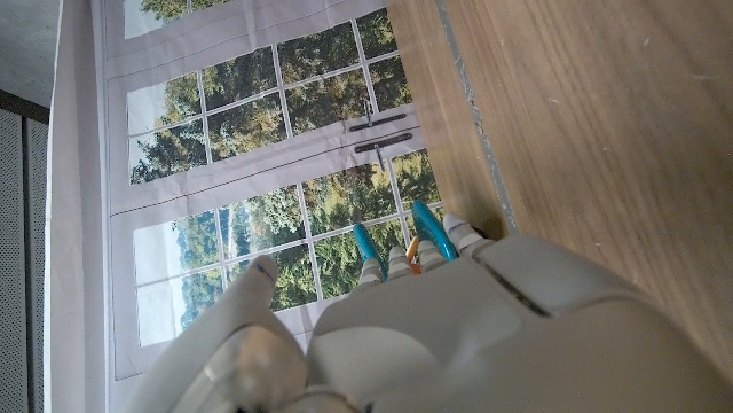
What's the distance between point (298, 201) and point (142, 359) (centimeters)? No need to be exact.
44
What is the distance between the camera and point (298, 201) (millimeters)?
548
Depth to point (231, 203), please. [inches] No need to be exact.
22
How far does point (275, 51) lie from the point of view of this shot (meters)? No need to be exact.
0.61
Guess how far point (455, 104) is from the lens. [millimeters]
317
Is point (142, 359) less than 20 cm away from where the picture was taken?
no
